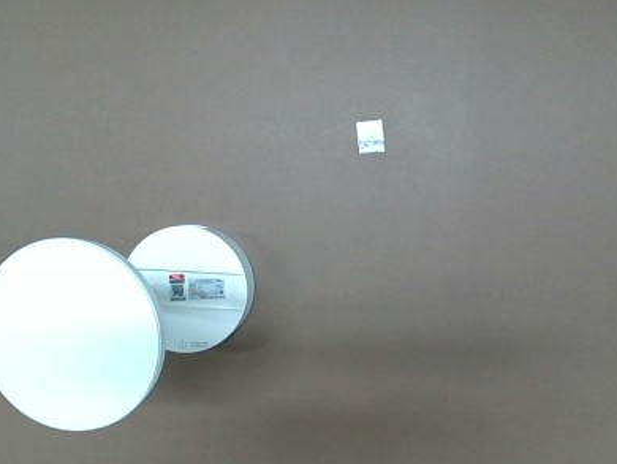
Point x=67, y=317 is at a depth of 36.4 cm.
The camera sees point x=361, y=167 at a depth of 57.8 cm.
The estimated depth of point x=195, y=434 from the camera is 60.0 cm.
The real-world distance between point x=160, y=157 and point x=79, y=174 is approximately 8.1 cm.
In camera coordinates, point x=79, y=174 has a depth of 60.0 cm.
